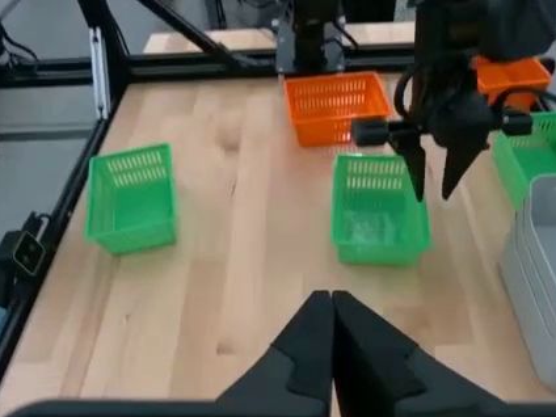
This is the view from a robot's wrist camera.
<question>In a vertically flipped version of this photo, is the green basket at (138, 231) on the left or right?</question>
<answer>left</answer>
<question>To drag the green basket at (138, 231) toward the centre of the photo, which way should it be pulled, right or left?</question>
<answer>right</answer>
